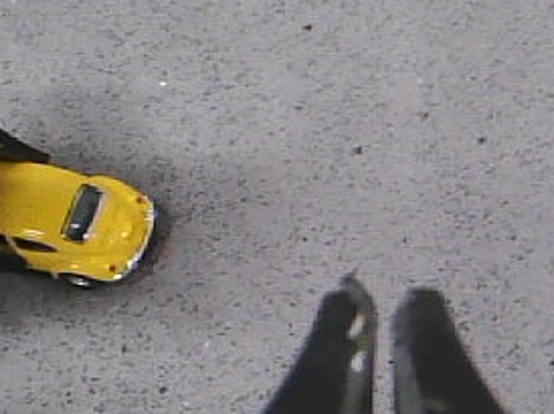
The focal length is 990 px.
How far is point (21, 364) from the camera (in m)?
0.42
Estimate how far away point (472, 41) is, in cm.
52.1
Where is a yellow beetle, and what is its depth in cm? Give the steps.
Pixel: (77, 229)
Opposite edges: (23, 256), (54, 166)
Size in pixels = √((54 − 23)² + (256 − 166)²) = 95 px
Physical size ≈ 4.2 cm
Distance from the camera = focal length × physical size ÷ size in pixels = 990 × 4.2 ÷ 95 = 43.8 cm
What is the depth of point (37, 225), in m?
0.42
